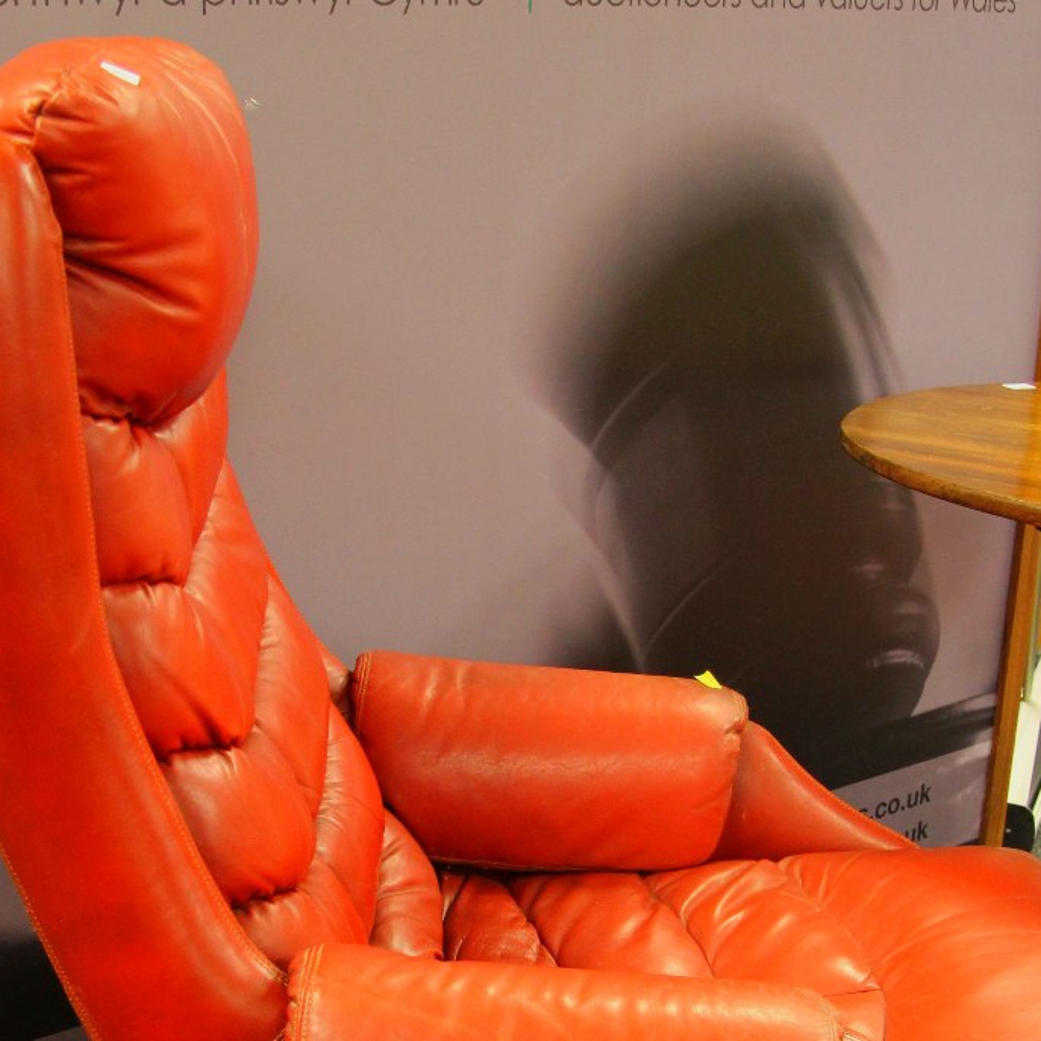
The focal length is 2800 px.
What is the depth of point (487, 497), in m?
2.707
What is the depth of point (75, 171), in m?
1.650
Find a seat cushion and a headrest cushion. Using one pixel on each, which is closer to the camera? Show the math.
Seat cushion: pixel (905, 994), depth: about 219.5 cm
Headrest cushion: pixel (138, 211), depth: about 169.1 cm
Compare the depths: 169.1 < 219.5
Closer to the camera: headrest cushion
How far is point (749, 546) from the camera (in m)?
3.005
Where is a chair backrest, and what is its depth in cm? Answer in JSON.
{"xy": [114, 555], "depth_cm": 177.1}
